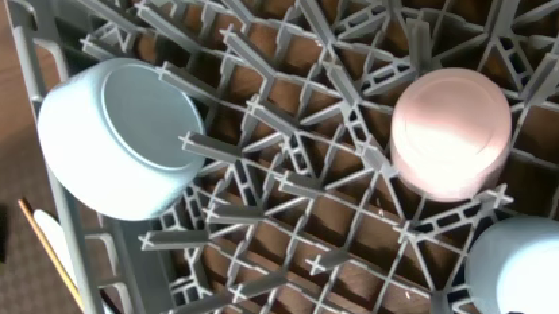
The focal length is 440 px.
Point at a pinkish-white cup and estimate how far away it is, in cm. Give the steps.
Location: (451, 111)
Opposite edges: (392, 135), (509, 135)
Span in pixels = 509 − 392 = 117 px
True span ≈ 5.6 cm
Distance from the camera = focal length × true span ÷ span in pixels = 440 × 5.6 ÷ 117 = 21.1 cm
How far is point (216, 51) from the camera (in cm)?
37.1
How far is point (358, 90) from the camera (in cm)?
32.4
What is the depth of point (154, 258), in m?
0.37
